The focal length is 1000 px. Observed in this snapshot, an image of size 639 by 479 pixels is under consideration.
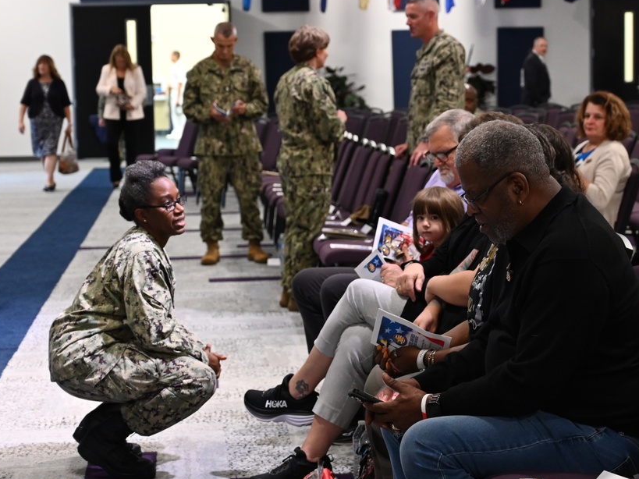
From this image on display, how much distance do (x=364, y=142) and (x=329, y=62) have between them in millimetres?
11186

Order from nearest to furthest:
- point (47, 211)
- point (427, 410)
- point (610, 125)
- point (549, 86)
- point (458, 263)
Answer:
1. point (427, 410)
2. point (458, 263)
3. point (610, 125)
4. point (47, 211)
5. point (549, 86)

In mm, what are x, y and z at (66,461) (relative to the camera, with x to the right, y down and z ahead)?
(-899, 790, 3579)

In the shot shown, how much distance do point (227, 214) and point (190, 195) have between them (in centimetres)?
219

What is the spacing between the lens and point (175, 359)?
10.8ft

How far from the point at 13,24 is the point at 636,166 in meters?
15.4

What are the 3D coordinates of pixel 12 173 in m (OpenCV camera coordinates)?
(-4.94, -1.06, 16.28)

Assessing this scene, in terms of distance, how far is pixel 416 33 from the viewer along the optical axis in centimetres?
598

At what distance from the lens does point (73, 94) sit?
18295mm

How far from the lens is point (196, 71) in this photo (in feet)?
25.1

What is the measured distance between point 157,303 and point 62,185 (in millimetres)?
11616

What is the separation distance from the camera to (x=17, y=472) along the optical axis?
3.47 m

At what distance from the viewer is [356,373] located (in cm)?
311

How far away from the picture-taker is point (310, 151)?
19.4 feet

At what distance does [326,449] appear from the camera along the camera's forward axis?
10.5 ft

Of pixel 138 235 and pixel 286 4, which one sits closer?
pixel 138 235

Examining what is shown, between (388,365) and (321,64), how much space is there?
3.39m

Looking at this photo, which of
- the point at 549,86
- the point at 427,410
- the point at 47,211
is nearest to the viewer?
the point at 427,410

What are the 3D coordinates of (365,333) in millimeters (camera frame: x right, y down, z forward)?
(146, 298, 3177)

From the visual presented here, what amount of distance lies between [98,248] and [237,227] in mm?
1674

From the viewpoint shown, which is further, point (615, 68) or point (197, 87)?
point (615, 68)

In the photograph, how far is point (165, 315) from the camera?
321 cm

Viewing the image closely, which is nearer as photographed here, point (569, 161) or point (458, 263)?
point (569, 161)
